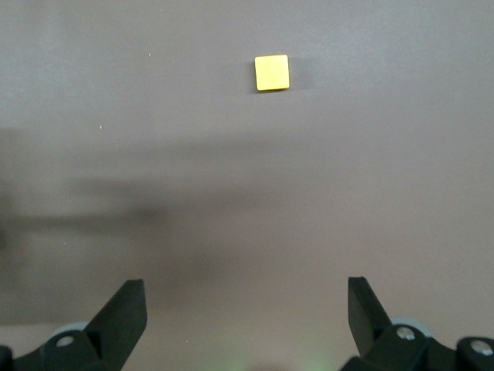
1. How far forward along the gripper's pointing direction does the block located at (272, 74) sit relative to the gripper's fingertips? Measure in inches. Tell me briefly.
15 inches along the approach axis.
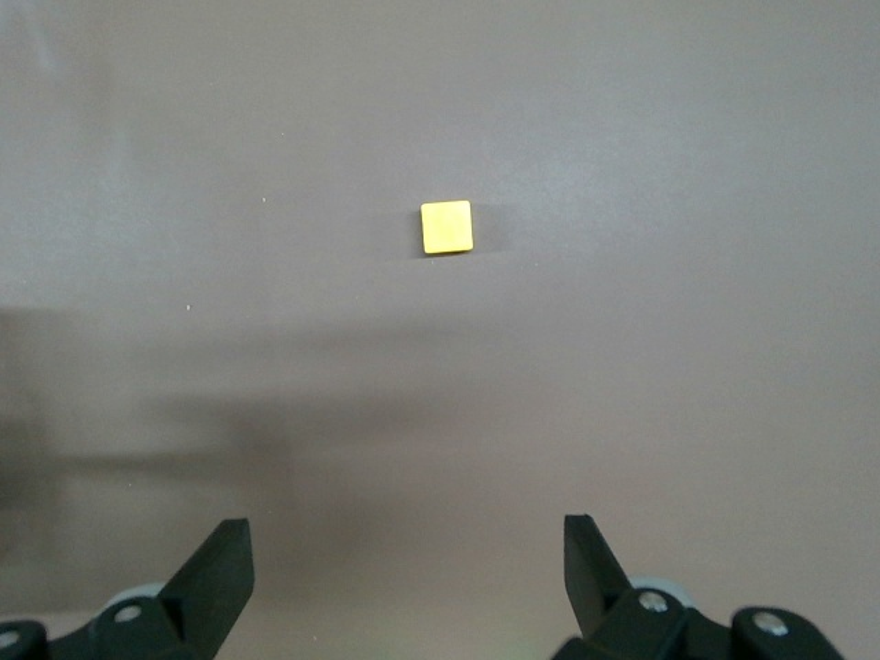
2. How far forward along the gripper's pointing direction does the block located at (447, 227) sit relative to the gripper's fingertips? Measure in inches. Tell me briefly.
16 inches along the approach axis.
